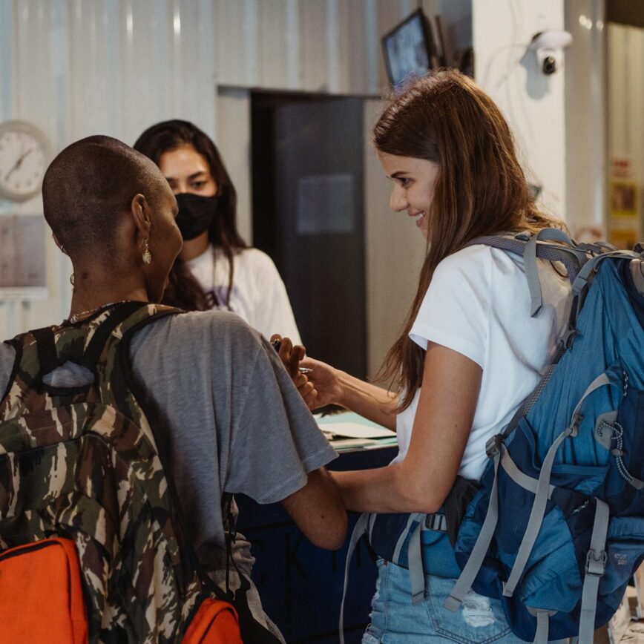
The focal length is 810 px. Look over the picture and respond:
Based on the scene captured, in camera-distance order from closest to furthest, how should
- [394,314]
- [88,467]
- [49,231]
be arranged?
[88,467]
[49,231]
[394,314]

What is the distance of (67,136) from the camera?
152 inches

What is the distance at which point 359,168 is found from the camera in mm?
4594

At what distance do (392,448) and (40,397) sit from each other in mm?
1098

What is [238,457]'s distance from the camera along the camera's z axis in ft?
4.07

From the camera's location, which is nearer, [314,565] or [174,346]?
[174,346]

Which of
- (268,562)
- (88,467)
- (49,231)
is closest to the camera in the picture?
(88,467)

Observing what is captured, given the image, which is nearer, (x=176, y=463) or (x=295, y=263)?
(x=176, y=463)

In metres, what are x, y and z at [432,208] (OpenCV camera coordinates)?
(0.20, -0.20, 1.45)

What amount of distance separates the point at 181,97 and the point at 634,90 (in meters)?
2.95

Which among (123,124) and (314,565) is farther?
(123,124)

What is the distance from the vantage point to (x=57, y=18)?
12.4 ft

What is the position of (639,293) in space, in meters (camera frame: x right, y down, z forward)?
(0.48, -0.04, 1.24)

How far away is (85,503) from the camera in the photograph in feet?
3.62

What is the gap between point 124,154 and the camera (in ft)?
4.25

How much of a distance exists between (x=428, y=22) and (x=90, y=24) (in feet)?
5.21

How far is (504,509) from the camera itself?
128 cm

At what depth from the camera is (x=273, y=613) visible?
192 centimetres

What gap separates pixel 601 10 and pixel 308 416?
4.25 metres

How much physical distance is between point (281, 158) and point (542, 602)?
3.71m

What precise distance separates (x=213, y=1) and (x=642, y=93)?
9.36 ft

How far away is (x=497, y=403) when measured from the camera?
1.33 metres

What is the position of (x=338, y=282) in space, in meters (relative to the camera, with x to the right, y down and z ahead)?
(0.10, -0.23, 4.64)
